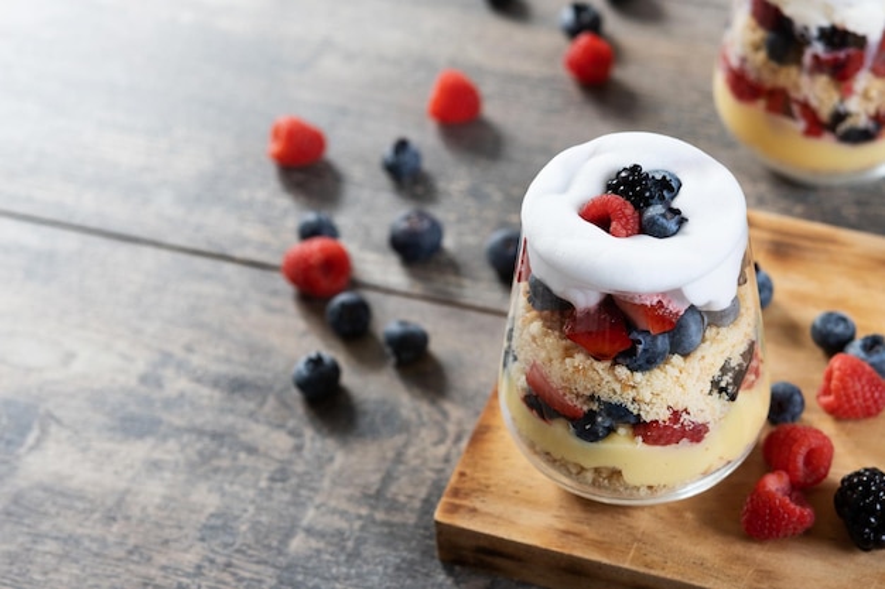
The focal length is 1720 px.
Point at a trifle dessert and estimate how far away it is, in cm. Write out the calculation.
Position in the image: (634, 322)
Edges: (634, 133), (636, 503)
Span in the image = sqrt((636 - 634)^2 + (503 - 133)^2) = 370 px
Actual span: about 10.9 cm
Depth = focal length * actual span / span in the image = 1720 * 10.9 / 370 = 50.7 cm
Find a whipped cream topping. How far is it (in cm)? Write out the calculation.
Position in the image: (635, 256)
Edges: (522, 213), (745, 236)
Span in the image = sqrt((745 - 522)^2 + (236 - 213)^2) = 224 px
Actual span: about 6.4 cm
Depth = focal length * actual span / span in the image = 1720 * 6.4 / 224 = 49.1 cm
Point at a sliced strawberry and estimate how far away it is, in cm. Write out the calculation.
Position in the image: (598, 329)
Edges: (567, 318), (632, 343)
Span in the image = sqrt((632 - 567)^2 + (343 - 318)^2) = 70 px
Actual span: about 2.0 cm
Depth = focal length * actual span / span in the image = 1720 * 2.0 / 70 = 49.1 cm
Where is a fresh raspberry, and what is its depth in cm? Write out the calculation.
Position in the image: (776, 509)
Edges: (741, 512), (810, 506)
Span in the image = sqrt((810 - 741)^2 + (512 - 506)^2) = 69 px
Actual span: about 2.2 cm
Depth = focal length * actual span / span in the image = 1720 * 2.2 / 69 = 54.8 cm
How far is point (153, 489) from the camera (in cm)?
58.7
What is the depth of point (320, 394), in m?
0.612
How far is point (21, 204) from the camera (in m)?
0.710
